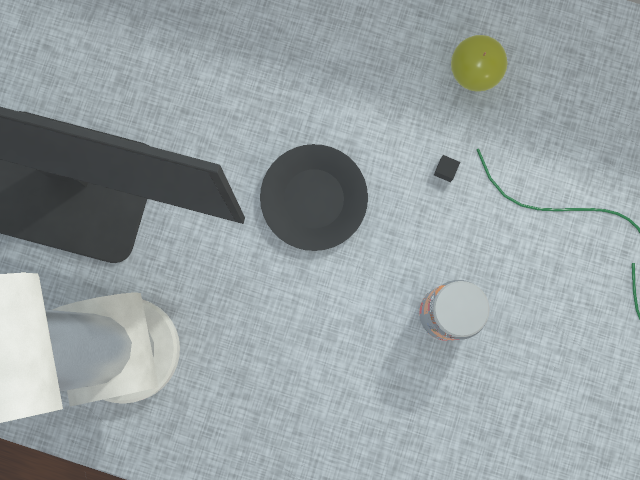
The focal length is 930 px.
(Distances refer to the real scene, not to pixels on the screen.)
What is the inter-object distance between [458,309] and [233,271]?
0.318 metres

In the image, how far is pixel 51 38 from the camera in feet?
4.281

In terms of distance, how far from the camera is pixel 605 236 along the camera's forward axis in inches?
50.42

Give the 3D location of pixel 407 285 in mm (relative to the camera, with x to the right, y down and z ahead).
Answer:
(119, 62, 1269)

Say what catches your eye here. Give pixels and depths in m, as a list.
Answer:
- block [447, 168]: 1.263 m
- plate [314, 197]: 1.278 m

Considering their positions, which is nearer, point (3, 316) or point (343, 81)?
point (3, 316)

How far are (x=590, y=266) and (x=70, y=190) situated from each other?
28.18 inches

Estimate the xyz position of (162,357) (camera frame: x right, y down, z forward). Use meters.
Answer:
(-0.206, 0.153, 1.219)

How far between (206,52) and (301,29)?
13.7cm

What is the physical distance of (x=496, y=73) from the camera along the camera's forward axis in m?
1.245

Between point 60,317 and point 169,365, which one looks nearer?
point 60,317

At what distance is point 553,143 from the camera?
1295 mm

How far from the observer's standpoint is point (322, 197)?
1278 mm

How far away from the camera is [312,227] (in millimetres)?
1273

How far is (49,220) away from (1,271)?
9.5 centimetres

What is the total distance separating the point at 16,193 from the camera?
126.8 cm

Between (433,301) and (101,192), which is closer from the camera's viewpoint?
(433,301)

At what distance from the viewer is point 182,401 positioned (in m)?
1.247
